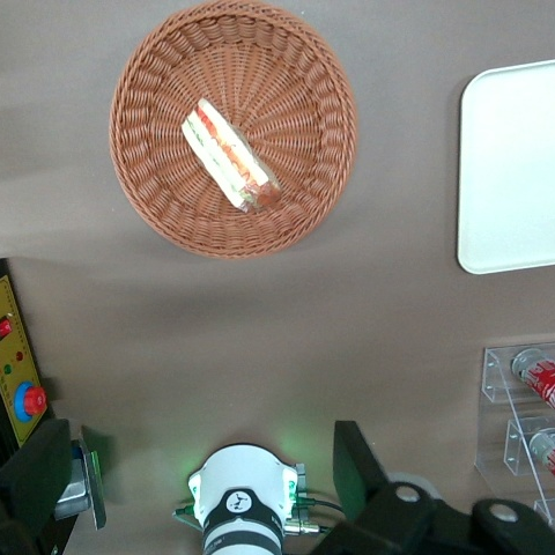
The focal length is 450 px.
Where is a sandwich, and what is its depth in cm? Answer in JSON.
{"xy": [230, 156], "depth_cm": 50.1}
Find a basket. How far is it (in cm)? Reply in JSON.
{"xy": [156, 174], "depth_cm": 59.1}
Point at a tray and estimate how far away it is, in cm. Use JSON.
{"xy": [530, 174], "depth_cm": 58.7}
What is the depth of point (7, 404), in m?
0.610
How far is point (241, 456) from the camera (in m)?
0.722
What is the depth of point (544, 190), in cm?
59.4
